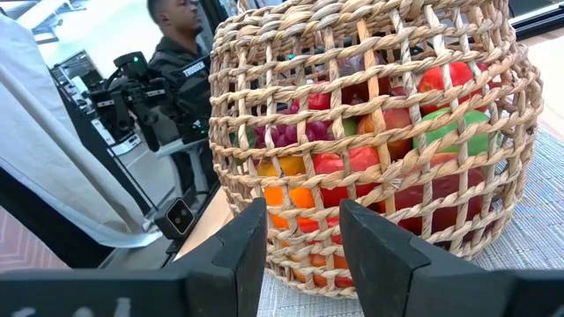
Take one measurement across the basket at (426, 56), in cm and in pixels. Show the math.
Physical span ≈ 24.4 cm
Edge pixels: (211, 148), (532, 148)
Span in the image = 532 − 211 = 321 px
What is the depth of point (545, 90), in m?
0.393
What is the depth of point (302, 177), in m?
0.191
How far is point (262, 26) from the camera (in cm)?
21.0
